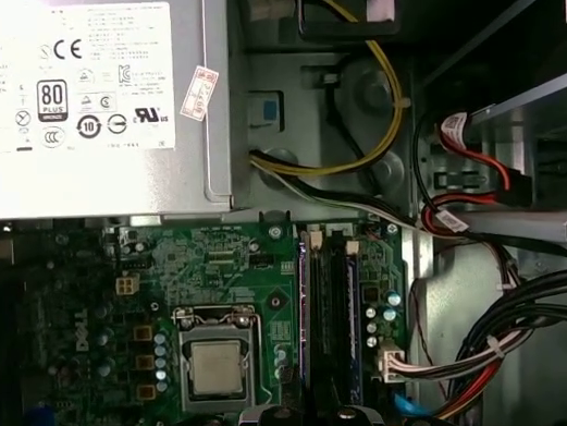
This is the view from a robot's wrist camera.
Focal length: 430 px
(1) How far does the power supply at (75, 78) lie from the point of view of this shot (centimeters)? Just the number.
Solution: 12.4
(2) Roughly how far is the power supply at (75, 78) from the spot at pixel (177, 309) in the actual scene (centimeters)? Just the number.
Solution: 17.1
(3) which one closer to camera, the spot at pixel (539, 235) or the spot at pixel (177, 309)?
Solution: spot at pixel (539, 235)
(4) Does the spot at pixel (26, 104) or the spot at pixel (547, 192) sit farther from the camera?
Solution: spot at pixel (547, 192)
